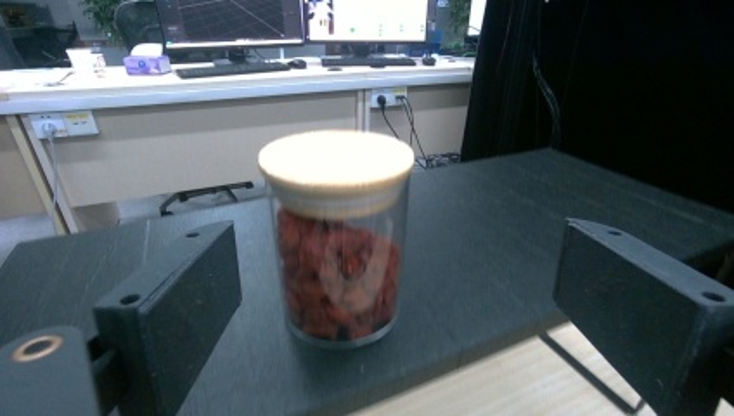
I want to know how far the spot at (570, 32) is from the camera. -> The depth is 120.4 cm.
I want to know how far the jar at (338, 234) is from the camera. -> The jar at (338, 234) sits about 16.6 cm away.
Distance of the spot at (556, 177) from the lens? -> The depth is 38.7 cm.
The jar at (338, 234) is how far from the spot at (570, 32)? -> Estimated: 136.5 cm.
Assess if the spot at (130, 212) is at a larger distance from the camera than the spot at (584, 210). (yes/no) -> yes
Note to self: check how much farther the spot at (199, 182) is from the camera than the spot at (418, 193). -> 122.0 cm more distance.
